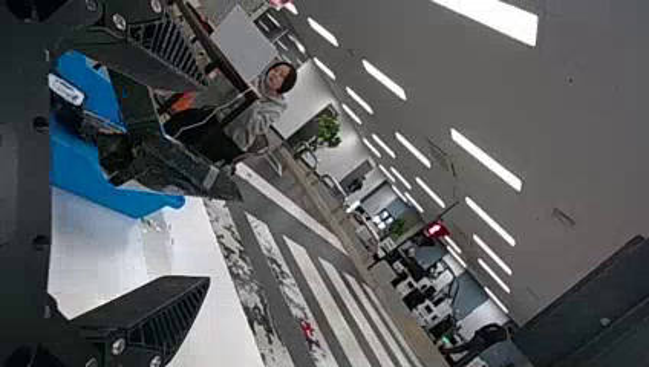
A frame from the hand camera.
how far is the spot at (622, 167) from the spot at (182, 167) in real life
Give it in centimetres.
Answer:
approx. 328.2 cm
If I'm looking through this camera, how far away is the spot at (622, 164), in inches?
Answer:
approx. 99.1 in
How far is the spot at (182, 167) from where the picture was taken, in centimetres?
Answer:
approx. 28.3 cm
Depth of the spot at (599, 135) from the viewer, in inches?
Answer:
approx. 99.4 in
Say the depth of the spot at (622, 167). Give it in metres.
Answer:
approx. 2.541 m
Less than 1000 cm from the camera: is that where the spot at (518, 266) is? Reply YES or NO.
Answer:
YES
